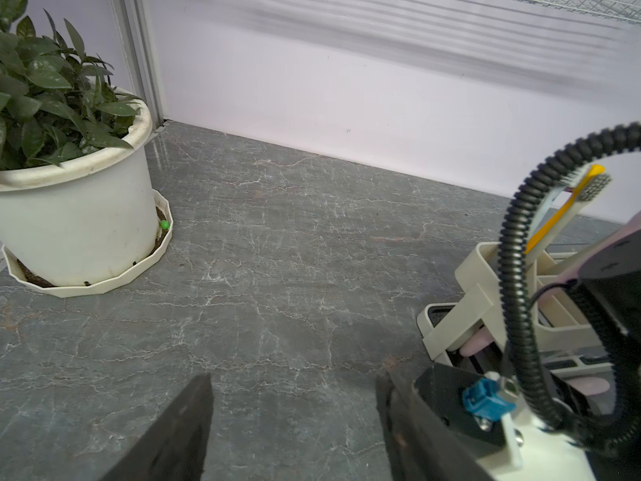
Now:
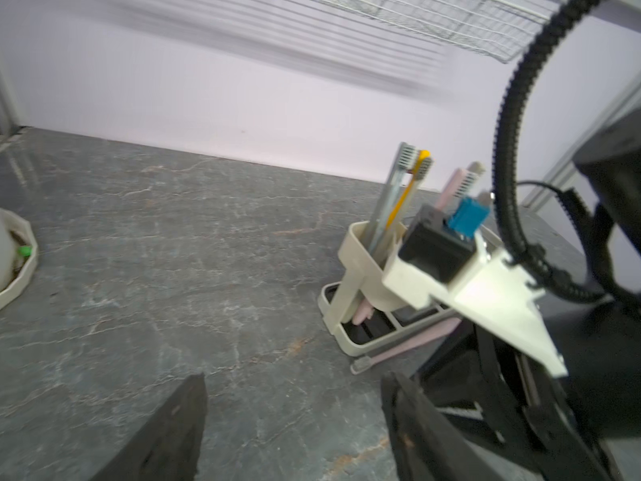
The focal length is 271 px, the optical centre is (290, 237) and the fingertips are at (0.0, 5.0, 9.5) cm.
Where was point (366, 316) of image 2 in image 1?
[480, 350]
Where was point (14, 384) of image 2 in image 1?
[152, 333]
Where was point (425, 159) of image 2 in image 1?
[598, 177]
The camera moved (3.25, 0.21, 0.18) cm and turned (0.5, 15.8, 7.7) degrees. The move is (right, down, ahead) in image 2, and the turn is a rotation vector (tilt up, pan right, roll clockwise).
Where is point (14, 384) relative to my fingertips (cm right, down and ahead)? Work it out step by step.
In image 1: (152, 333)
Lens distortion: small
Without the rotation = (152, 333) rotated by (-0.5, -15.8, -7.7) degrees = (58, 383)
Parallax in x = 58 − 14 = 44 px
Pixels from centre = 58 − 290 = -232 px
Depth = (focal length × move right − pixels from centre × move ahead) / parallax = (271 × 3.25 − (-232) × 0.18) / 44 = (880.75 − (-41.76)) / 44 = 922.51 / 44 = 21.0 cm
Right of the camera ≈ -21.5 cm
Down from the camera ≈ 10.7 cm
From the fingertips = (right, down, depth) − fingertips = (-21.5, 10.7, 21.0) − (0.0, 5.0, 9.5) = (-21.5, 5.7, 11.5) cm
Between the fingers? no
